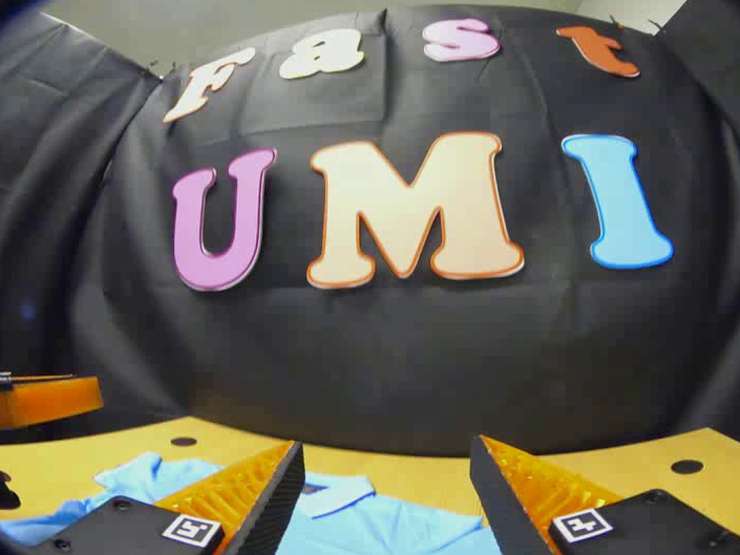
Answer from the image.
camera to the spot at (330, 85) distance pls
24.8 inches
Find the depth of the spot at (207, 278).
23.9 inches
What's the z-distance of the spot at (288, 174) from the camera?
24.0 inches
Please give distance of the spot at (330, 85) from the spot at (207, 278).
21.0 inches
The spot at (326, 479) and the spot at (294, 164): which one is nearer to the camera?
the spot at (326, 479)
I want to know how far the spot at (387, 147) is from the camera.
23.1 inches
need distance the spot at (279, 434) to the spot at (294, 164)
23.5 inches
